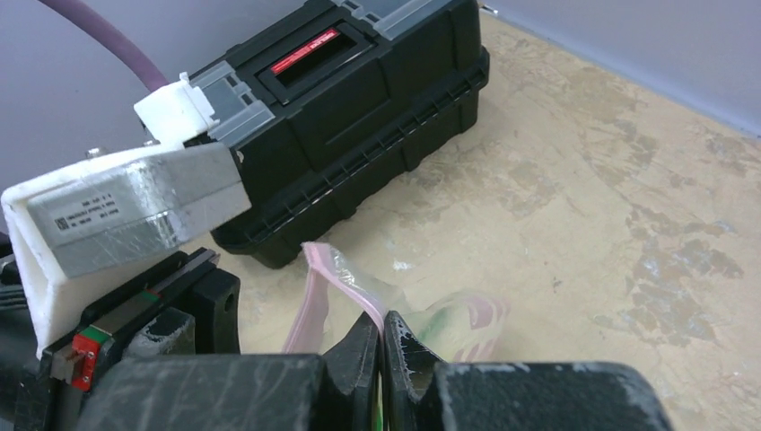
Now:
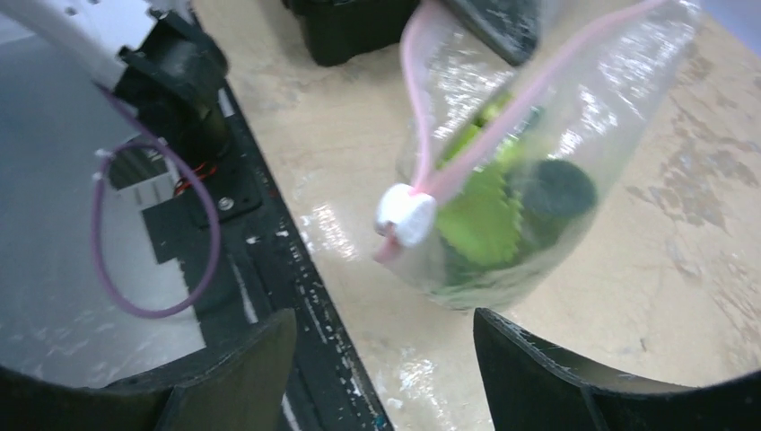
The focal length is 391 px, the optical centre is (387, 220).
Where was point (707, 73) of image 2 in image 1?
[652, 152]
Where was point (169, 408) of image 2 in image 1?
on the gripper
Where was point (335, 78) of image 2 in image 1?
[289, 278]
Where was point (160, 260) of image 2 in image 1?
out of view
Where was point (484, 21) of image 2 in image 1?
moved
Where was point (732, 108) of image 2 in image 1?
[690, 185]
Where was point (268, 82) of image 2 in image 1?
hidden
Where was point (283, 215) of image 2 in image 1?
out of view
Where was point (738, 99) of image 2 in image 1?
[693, 173]
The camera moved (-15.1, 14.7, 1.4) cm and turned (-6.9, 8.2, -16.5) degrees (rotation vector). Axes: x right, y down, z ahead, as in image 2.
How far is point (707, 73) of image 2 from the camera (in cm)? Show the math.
In image 1: (652, 152)
Lens distortion: small
Without the rotation = (652, 152) rotated by (6.9, -8.2, 16.5) degrees = (595, 177)
Parallax in x = 595 - 707 = -112 px
Pixels from centre = 595 - 387 = 208 px
Depth = (focal length · move right - pixels from centre · move ahead) / parallax = (391 · (-15.1) - 208 · 1.4) / (-112) = (-5904.1 - 291.2) / (-112) = -6195.3 / (-112) = 55.3 cm
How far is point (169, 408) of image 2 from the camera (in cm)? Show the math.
In image 1: it moves with the camera, so can't triangulate
Estimated depth ≈ 6.4 cm
